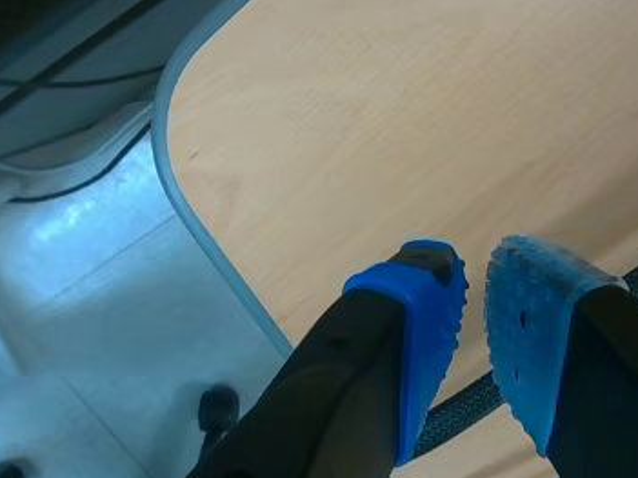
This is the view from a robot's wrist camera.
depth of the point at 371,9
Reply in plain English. The distance from the camera to the point at 371,9 is 26.0 cm.
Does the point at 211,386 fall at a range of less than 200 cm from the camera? yes
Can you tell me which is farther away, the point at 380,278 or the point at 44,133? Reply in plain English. Of the point at 380,278 and the point at 44,133, the one with the larger depth is the point at 44,133.
